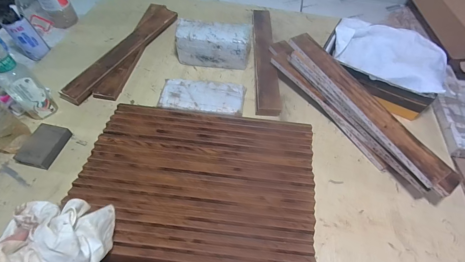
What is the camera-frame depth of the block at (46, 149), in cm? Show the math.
Edges: (57, 126), (28, 165)
Real size across the line of sight ~ 11.3 cm
Size in pixels = sqrt((57 - 28)**2 + (165 - 126)**2) = 49 px
Focal length ~ 250 px
Distance = focal length * real size / size in pixels = 250 * 11.3 / 49 = 57.7 cm
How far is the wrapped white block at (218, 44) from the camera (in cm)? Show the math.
Edges: (175, 40), (250, 47)
Real size across the line of sight ~ 23.0 cm
Size in pixels = sqrt((250 - 175)**2 + (47 - 40)**2) = 75 px
Distance = focal length * real size / size in pixels = 250 * 23.0 / 75 = 76.7 cm
